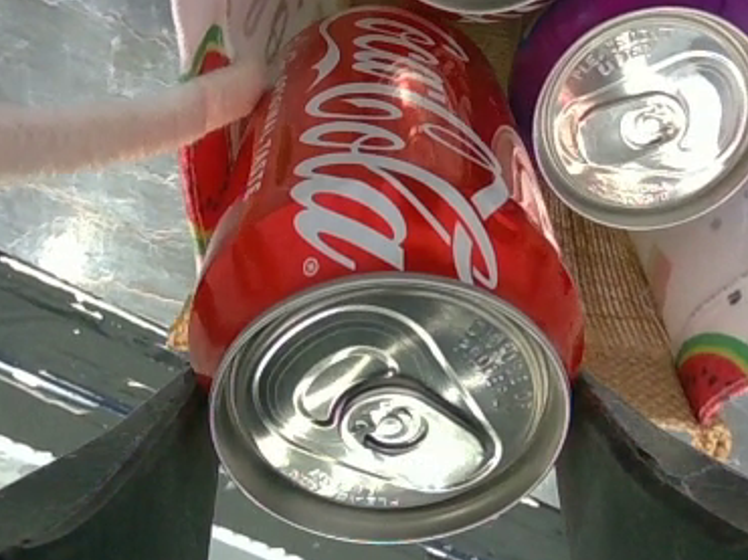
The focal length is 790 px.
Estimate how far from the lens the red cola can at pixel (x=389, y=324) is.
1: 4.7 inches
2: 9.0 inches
1

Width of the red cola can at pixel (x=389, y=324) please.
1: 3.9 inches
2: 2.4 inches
2

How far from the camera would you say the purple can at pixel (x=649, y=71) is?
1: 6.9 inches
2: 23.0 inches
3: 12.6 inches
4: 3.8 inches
1

